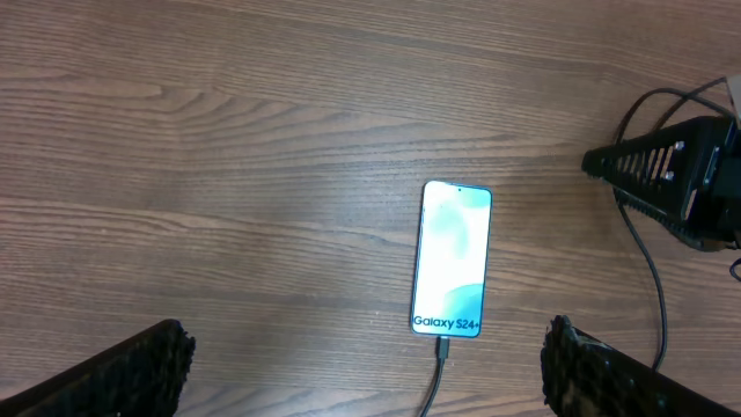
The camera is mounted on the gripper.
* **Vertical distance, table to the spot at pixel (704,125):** 18.7cm
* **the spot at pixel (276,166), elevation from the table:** 0.0cm
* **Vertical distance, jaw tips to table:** 29.5cm
